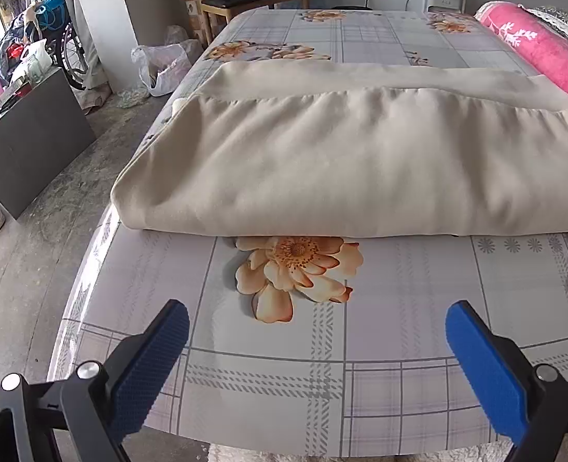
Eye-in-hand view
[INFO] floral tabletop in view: Yes.
